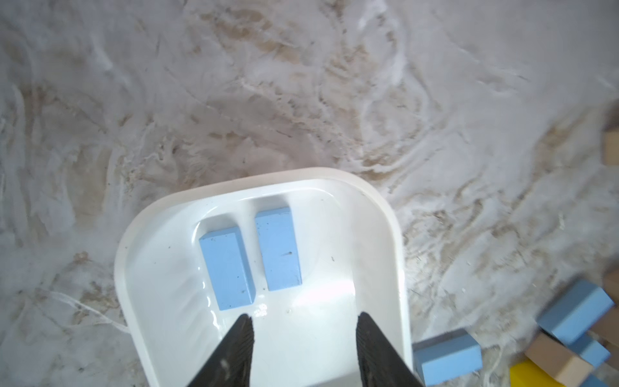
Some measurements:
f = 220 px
**Question:** Quick check: fingertips to the white tray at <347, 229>, along the approach axis, how far?
**Answer:** 9.5 cm

**Question:** how much do i slide the jaws over and up or down so they're lined up on the light blue building block at <452, 358>
**Answer:** right: 14.3 cm, down: 13.7 cm

**Question:** How far must the end effector move forward until its tips are level with the light blue building block at <452, 358>?
**Answer:** 6.1 cm

